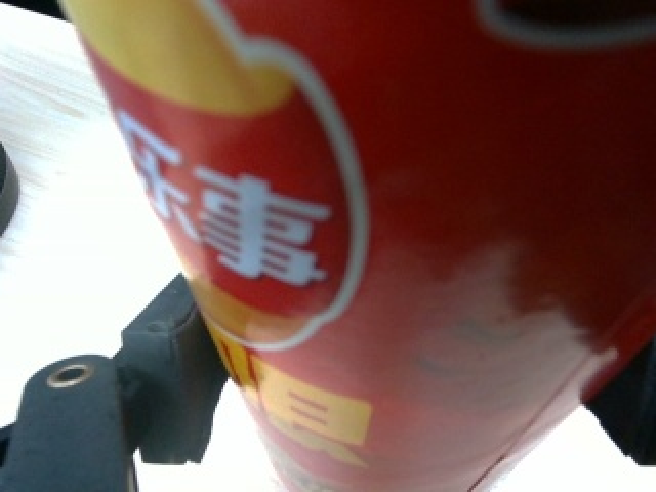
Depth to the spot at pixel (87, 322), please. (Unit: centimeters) 22.5 cm
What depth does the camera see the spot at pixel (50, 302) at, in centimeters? 23.3 cm
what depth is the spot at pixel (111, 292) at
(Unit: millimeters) 237 mm
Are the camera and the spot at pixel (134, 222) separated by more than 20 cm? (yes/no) yes
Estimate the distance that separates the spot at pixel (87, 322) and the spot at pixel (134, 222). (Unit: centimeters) 6.9 cm
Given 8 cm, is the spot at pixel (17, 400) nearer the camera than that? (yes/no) no
